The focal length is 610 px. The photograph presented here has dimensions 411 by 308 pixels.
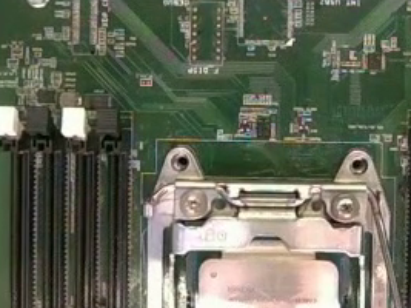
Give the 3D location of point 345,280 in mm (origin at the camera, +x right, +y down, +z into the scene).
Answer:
(43, 39, 187)

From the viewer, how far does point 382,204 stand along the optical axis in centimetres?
18.8

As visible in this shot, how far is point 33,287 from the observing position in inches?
7.86

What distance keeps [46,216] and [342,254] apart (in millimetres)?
92

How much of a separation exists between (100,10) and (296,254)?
0.097 metres

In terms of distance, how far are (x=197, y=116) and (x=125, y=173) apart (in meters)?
0.029

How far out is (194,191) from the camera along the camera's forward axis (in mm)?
189

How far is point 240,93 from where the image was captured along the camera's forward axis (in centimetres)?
19.1

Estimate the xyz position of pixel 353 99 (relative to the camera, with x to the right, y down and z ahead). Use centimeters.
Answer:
(4.6, -1.7, 18.8)

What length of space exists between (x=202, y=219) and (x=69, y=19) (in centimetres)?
7.5

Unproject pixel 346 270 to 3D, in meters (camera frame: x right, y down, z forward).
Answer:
(0.043, 0.035, 0.187)

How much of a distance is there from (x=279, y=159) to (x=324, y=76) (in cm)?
3.0

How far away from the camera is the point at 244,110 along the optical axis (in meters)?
0.191

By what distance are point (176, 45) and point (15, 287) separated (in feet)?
0.299

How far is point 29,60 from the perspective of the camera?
0.643 feet

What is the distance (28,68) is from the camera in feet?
0.644

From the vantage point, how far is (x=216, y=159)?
193mm

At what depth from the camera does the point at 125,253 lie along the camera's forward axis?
0.196 meters
